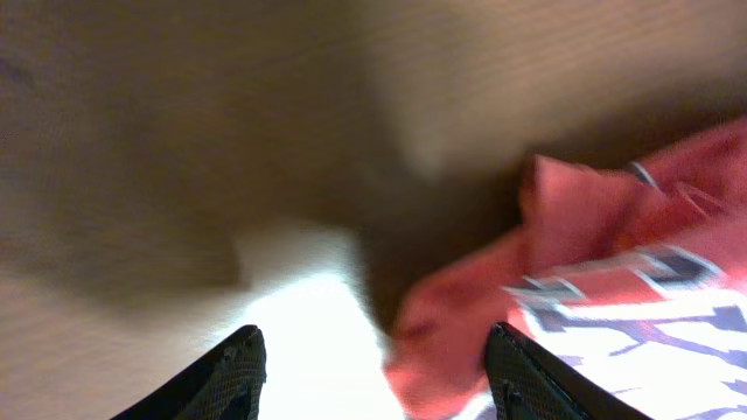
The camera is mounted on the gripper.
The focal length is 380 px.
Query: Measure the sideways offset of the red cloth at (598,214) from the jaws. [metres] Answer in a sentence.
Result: The sideways correction needed to align the end effector with the red cloth at (598,214) is 0.070 metres right.
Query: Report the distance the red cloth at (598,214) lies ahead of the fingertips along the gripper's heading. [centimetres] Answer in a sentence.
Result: Along the tool axis, the red cloth at (598,214) sits beyond the tool tip by 3.5 centimetres.
